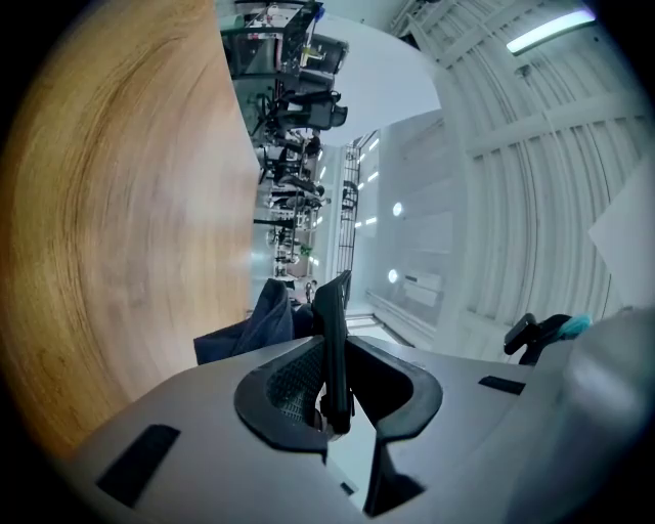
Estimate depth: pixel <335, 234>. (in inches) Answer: Estimated at 245.0 inches.
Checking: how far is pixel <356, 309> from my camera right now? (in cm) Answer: Roughly 625.4 centimetres from the viewpoint.
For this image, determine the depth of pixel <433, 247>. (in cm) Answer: Roughly 438.4 centimetres from the viewpoint.
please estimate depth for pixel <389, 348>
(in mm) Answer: Depth: 81 millimetres.
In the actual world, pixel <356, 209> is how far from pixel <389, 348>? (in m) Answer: 6.754 metres
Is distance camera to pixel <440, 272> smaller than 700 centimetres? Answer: Yes.
